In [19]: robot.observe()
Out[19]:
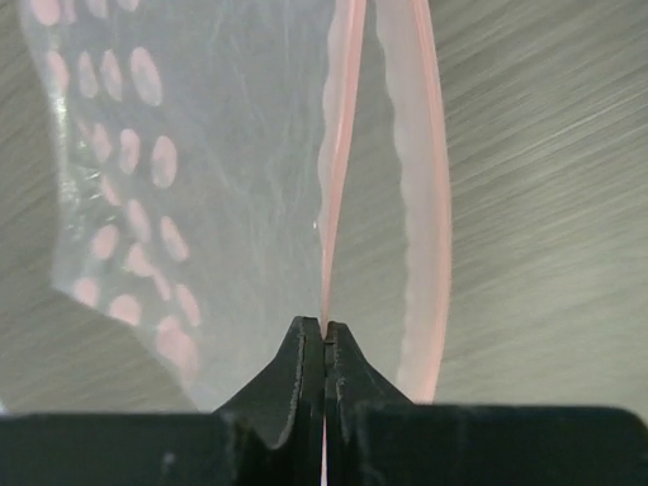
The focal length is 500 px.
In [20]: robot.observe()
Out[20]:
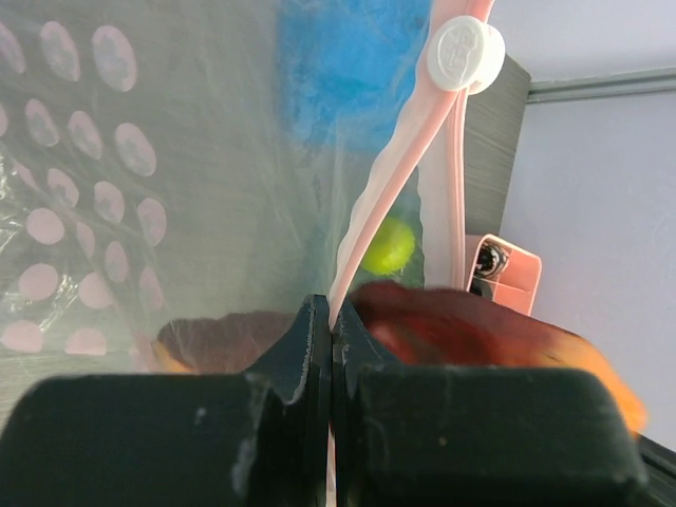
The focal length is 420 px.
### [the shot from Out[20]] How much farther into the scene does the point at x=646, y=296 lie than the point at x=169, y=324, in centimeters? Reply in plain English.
Roughly 26.1 cm farther from the camera.

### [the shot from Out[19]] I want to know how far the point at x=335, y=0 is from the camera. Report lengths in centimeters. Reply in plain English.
30.3 cm.

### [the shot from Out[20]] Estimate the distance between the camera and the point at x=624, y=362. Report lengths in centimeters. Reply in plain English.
It's 67.0 cm away.

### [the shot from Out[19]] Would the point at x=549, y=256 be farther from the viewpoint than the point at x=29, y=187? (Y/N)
N

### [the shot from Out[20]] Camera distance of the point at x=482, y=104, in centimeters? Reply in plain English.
The depth is 67.2 cm.

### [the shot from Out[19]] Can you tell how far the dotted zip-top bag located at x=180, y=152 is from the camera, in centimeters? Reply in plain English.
I'd say 35.7 cm.

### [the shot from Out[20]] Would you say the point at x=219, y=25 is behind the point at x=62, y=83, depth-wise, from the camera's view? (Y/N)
Y

